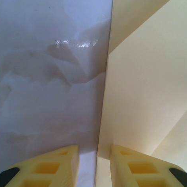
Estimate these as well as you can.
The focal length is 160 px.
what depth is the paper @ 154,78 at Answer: The paper @ 154,78 sits about 9.8 cm away.
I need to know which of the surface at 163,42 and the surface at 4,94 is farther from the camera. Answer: The surface at 163,42 is further.
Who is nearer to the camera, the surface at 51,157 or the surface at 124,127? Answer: The surface at 51,157 is closer to the camera.
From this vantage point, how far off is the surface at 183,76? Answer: It's about 10.8 cm away.
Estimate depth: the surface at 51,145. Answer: Roughly 8.4 cm from the viewpoint.
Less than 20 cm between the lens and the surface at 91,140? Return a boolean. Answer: true
